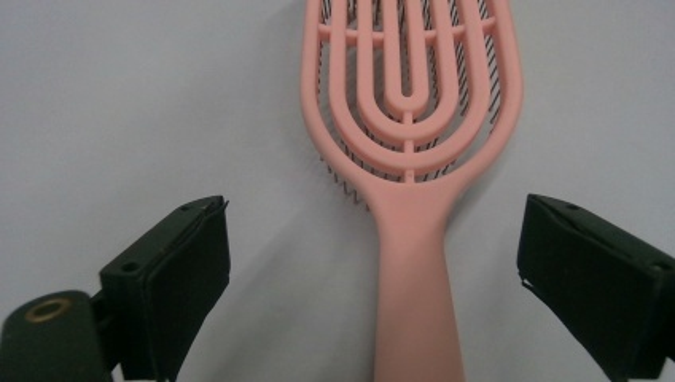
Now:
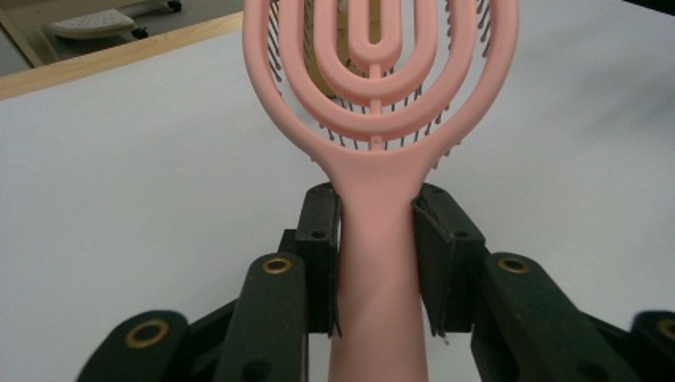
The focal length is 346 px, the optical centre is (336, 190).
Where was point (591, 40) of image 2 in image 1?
out of view
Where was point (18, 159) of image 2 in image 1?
out of view
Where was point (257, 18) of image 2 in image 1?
moved
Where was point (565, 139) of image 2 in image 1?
out of view
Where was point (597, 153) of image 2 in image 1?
out of view
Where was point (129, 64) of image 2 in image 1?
out of view
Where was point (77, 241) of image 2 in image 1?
out of view
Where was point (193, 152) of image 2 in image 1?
out of view
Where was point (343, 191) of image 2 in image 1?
moved
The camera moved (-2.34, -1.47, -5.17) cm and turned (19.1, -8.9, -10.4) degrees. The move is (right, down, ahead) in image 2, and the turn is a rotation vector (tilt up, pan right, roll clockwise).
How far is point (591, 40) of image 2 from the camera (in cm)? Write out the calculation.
In image 1: out of view, so can't triangulate
Estimated depth ≈ 36.3 cm
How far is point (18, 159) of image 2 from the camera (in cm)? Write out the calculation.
In image 1: out of view, so can't triangulate
Estimated depth ≈ 25.3 cm
